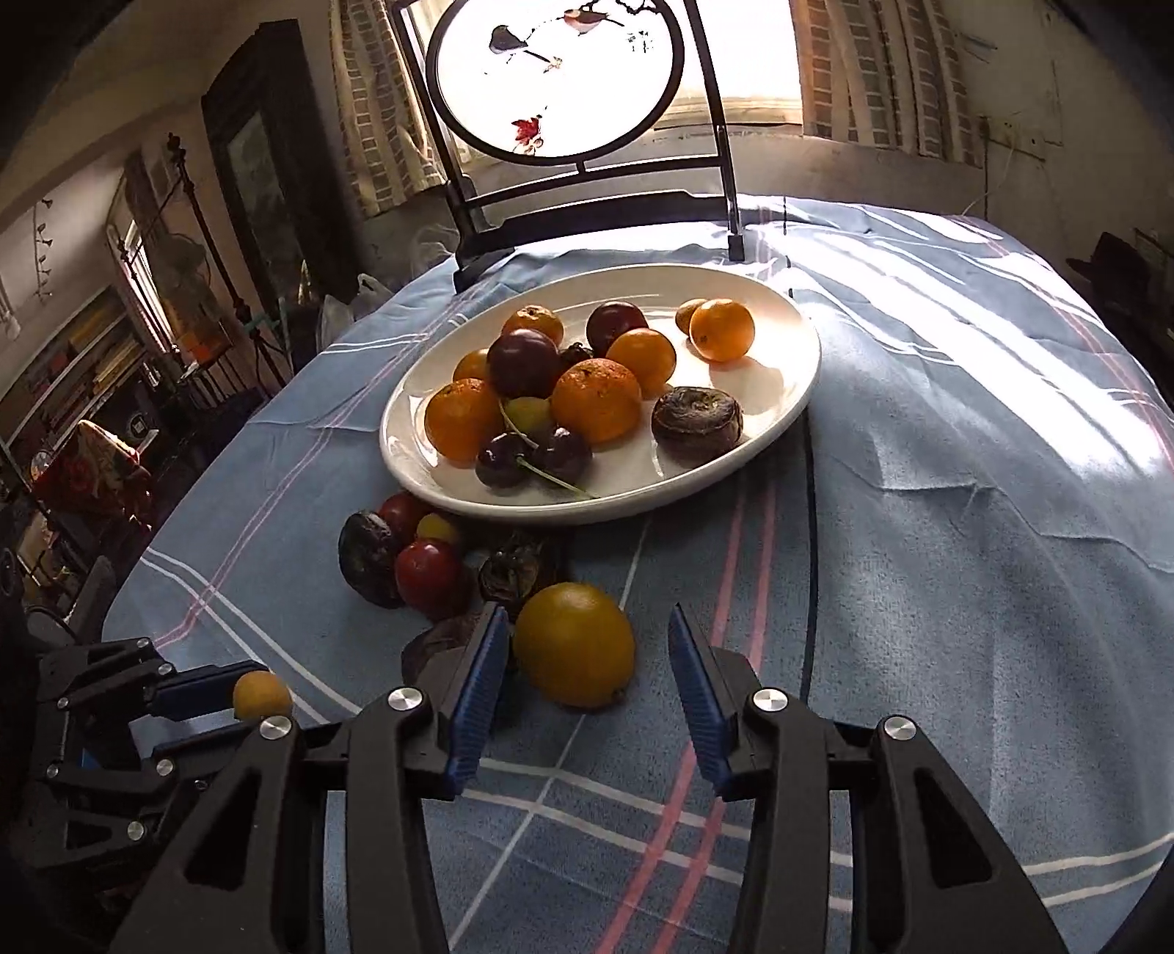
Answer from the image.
is the yellow-orange fruit thinner than 0.092 m across
yes
